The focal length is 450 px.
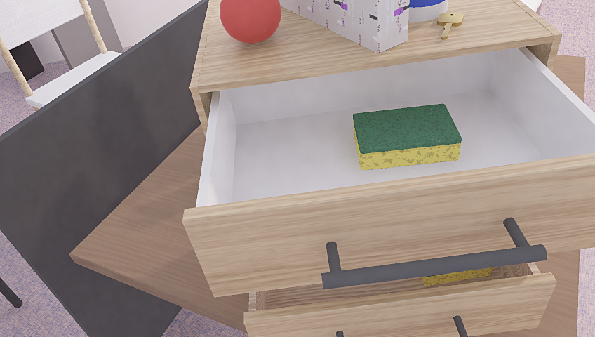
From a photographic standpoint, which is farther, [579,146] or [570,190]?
[579,146]

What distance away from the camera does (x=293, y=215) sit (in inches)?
11.89

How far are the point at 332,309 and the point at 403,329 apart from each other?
9.3cm

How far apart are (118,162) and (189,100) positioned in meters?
0.300

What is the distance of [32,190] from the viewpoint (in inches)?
36.43

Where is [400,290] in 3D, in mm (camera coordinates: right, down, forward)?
(130, 154, 569)

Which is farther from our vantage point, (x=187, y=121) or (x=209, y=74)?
(x=187, y=121)

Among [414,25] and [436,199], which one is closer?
[436,199]

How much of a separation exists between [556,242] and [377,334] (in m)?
0.228

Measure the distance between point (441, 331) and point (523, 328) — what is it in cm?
9.7

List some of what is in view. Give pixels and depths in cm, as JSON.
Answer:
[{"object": "key", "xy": [449, 22], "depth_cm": 44.4}, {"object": "sponge", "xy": [405, 137], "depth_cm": 43.3}]

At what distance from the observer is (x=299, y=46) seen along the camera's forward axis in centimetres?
45.2

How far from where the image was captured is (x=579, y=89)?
1.034 metres

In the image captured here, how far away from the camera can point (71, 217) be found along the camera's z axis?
3.368ft

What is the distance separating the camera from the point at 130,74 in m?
1.095

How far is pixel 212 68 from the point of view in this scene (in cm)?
43.9

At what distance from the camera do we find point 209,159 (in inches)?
14.64

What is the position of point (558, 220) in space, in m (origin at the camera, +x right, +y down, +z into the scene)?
(0.189, 0.038, 0.325)
